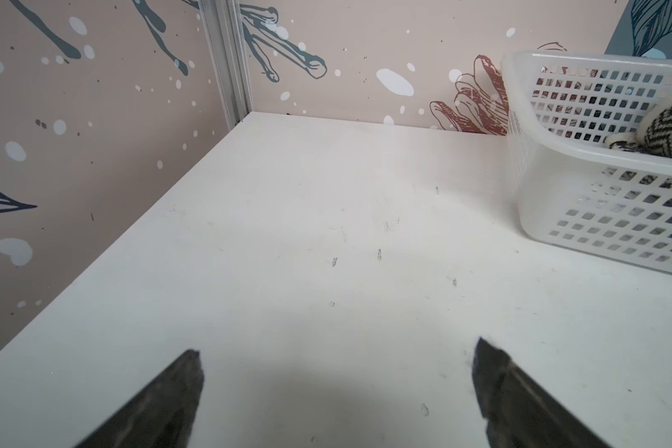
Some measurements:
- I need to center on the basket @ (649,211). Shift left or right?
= right
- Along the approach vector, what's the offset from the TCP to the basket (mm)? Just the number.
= 111
